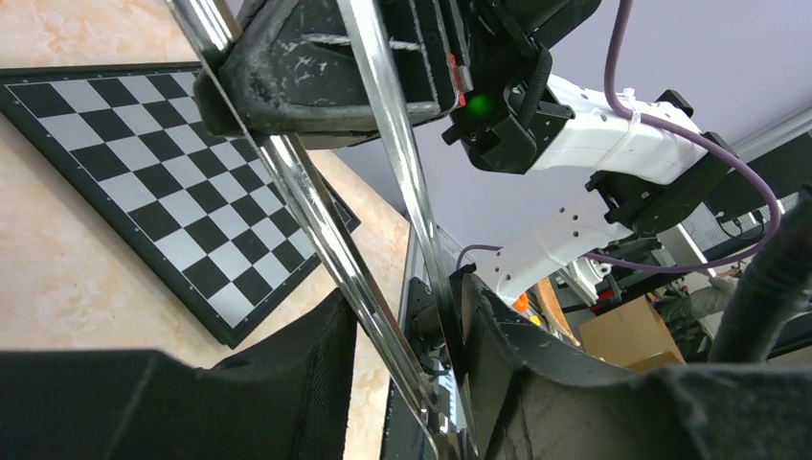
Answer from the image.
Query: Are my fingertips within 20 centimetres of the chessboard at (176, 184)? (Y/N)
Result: N.
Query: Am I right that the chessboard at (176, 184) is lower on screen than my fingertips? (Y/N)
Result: N.
